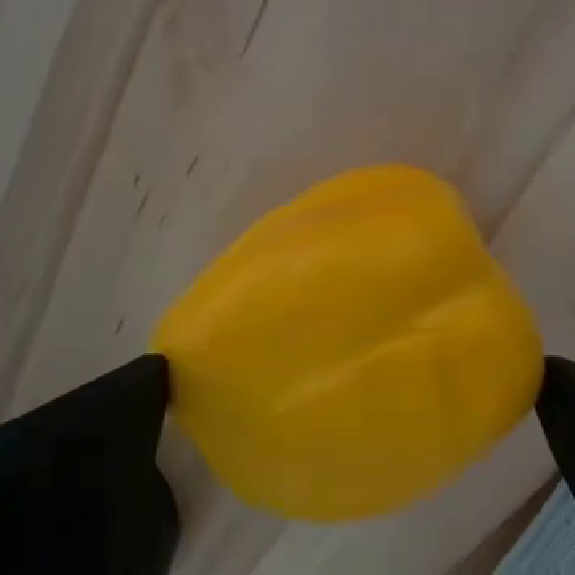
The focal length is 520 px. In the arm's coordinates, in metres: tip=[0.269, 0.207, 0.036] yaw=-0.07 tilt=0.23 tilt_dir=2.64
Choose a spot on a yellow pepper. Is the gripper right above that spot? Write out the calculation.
Yellow pepper: pixel (342, 336)
Spot straight below the gripper: (362, 384)
Error right in the picture ≈ -0.003 m
Error up in the picture ≈ 0.014 m
Picture right, in the arm's axes = (cos(yaw), sin(yaw)) = (cos(-0.07), sin(-0.07)) = (0.998, -0.070)
Picture up, in the arm's axes = (-sin(yaw), cos(yaw)) = (0.070, 0.998)
Move = error right × picture right + error up × picture up = -0.003 × (0.998, -0.070) + 0.014 × (0.070, 0.998) = (-0.002, 0.014) m
New position = tip + move = (0.269, 0.207) + (-0.002, 0.014) = (0.267, 0.221) m
Distance to move = √((-0.002)² + 0.014²) = 0.014 m
Lined up (within 0.02 m)? 0.014 < 0.02, so yes
